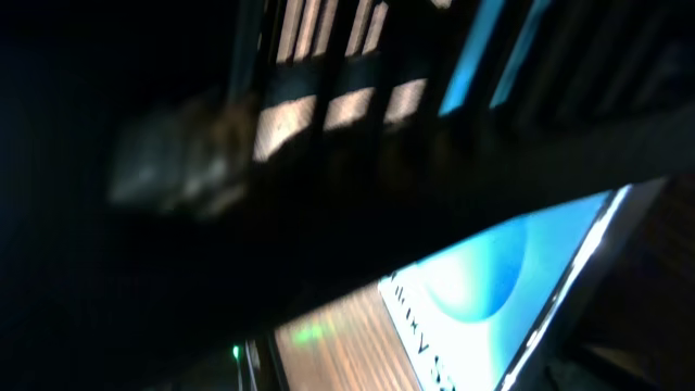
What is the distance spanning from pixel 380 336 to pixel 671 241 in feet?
0.39

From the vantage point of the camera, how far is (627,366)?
7.1 centimetres

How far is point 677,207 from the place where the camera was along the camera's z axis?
6.3 cm

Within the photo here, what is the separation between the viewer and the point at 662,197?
65 millimetres

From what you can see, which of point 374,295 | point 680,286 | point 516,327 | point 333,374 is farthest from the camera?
point 333,374

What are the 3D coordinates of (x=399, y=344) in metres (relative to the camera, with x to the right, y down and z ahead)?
(0.023, 0.063, 0.147)

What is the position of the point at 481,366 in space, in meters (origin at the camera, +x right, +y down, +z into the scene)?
(0.042, 0.052, 0.106)

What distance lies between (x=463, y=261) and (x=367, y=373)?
0.10 meters

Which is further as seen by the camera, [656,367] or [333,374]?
[333,374]

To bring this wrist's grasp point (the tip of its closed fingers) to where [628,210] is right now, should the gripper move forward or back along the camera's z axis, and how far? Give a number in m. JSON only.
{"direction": "back", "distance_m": 0.025}

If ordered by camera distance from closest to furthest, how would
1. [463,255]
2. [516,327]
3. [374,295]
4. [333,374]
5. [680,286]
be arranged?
[680,286] < [516,327] < [463,255] < [374,295] < [333,374]

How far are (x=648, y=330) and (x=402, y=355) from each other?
0.308 ft

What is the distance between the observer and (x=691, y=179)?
0.202ft

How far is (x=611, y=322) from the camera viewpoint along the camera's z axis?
0.07m

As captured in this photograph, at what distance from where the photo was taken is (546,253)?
0.276 feet

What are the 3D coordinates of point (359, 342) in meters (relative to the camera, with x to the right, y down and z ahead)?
(0.008, 0.076, 0.180)

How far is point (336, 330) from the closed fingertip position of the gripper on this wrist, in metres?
0.12

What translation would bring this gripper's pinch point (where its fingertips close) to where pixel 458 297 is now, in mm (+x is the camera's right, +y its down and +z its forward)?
(37, -2, 19)

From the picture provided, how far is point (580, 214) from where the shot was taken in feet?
0.25

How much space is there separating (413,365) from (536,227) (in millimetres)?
83

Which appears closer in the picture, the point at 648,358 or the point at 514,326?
the point at 648,358

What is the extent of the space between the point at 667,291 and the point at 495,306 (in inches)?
1.61

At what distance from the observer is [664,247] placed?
0.07 metres

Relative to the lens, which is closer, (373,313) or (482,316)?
(482,316)

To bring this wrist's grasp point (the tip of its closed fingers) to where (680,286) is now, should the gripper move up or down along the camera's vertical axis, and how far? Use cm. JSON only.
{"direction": "up", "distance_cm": 1.8}

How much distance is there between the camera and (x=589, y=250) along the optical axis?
3.02 inches

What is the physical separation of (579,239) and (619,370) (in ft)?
0.09
